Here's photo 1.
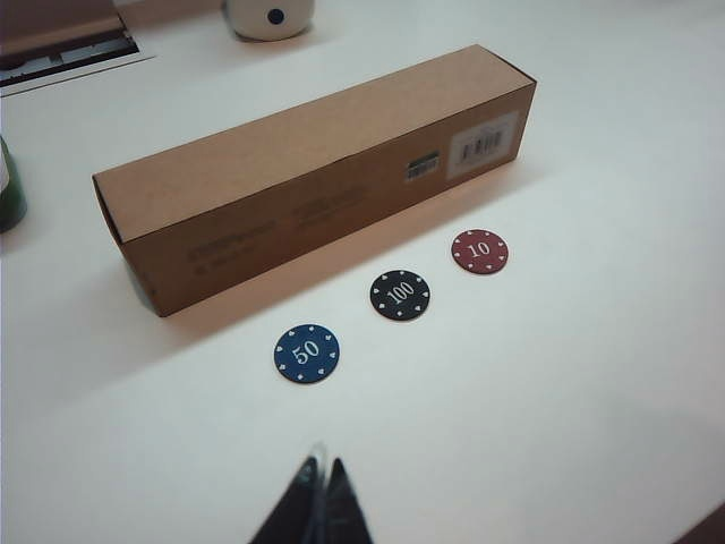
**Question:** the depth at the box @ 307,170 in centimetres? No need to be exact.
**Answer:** Maybe 30 cm.

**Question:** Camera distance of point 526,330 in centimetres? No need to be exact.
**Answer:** About 31 cm.

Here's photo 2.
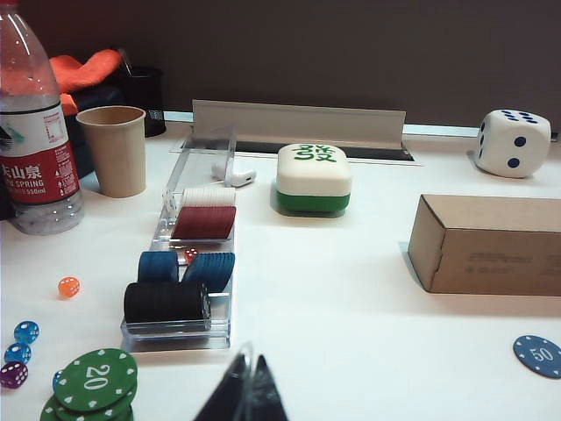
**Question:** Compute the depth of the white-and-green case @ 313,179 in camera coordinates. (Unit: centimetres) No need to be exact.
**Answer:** I'd say 43 cm.

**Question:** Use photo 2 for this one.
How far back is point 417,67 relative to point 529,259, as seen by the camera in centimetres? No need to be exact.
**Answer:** I'd say 33 cm.

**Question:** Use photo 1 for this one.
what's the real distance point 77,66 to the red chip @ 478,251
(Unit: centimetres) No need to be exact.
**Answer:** Around 42 cm, point to point.

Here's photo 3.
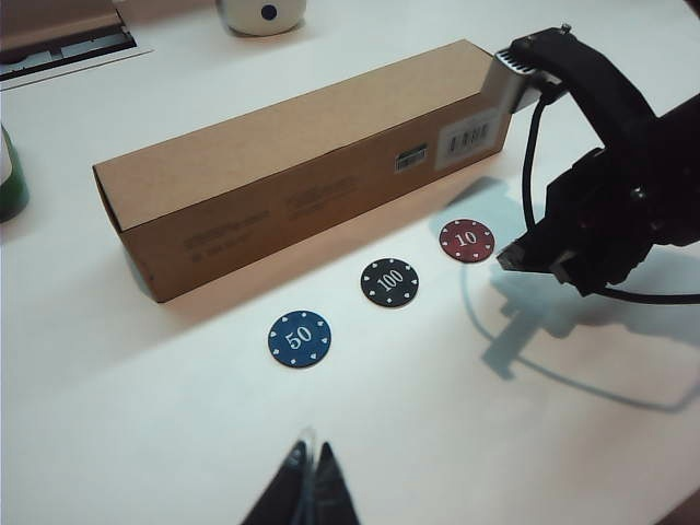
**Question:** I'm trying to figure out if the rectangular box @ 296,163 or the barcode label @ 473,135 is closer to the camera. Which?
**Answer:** The rectangular box, it seems.

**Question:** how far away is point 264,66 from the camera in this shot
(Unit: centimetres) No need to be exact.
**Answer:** 48 cm.

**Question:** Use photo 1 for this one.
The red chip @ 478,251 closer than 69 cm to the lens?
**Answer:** Yep

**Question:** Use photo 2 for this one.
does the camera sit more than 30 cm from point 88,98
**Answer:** Yep

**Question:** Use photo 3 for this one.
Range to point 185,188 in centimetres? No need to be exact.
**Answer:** It's about 29 cm away.

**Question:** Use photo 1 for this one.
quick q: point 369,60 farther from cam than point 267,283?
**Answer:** Yep

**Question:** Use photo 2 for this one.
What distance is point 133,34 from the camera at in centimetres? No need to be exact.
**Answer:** Its depth is about 65 cm.

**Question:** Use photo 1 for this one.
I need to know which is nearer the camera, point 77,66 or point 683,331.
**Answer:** point 683,331

